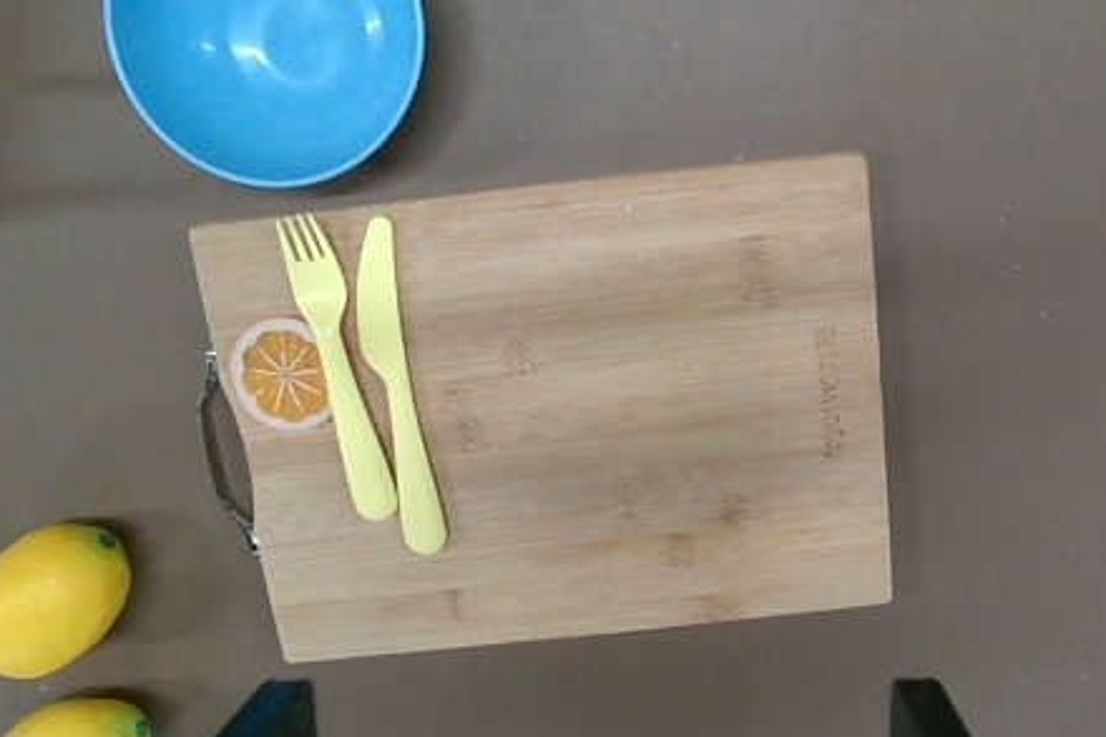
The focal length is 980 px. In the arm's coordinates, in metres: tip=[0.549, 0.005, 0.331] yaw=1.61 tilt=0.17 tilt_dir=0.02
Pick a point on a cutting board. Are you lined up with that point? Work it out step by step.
Cutting board: at (644, 348)
Spot straight below the gripper: (646, 290)
Error right in the image ≈ -0.001 m
Error up in the image ≈ -0.029 m
Image right, in the arm's axes = (cos(yaw), sin(yaw)) = (cos(1.61), sin(1.61)) = (-0.039, 0.999)
Image up, in the arm's axes = (-sin(yaw), cos(yaw)) = (-0.999, -0.039)
Move = error right × image right + error up × image up = -0.001 × (-0.039, 0.999) + (-0.029) × (-0.999, -0.039) = (0.029, 0.000) m
Goal = tip + move = (0.549, 0.005) + (0.029, 0.000) = (0.578, 0.005) m
Length of the move = √(0.029² + 0.000²) = 0.029 m
Lined up (within 0.02 m)? 0.029 ≥ 0.02, so no
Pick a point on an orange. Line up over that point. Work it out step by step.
Orange: at (282, 391)
Spot straight below the gripper: (646, 290)
Error right in the image ≈ -0.182 m
Error up in the image ≈ -0.046 m
Image right, in the arm's axes = (cos(yaw), sin(yaw)) = (cos(1.61), sin(1.61)) = (-0.039, 0.999)
Image up, in the arm's axes = (-sin(yaw), cos(yaw)) = (-0.999, -0.039)
Move = error right × image right + error up × image up = -0.182 × (-0.039, 0.999) + (-0.046) × (-0.999, -0.039) = (0.053, -0.180) m
Goal = tip + move = (0.549, 0.005) + (0.053, -0.180) = (0.602, -0.175) m
Length of the move = √(0.053² + (-0.180)²) = 0.188 m
Lined up before moving (within 0.02 m)? 0.188 ≥ 0.02, so no
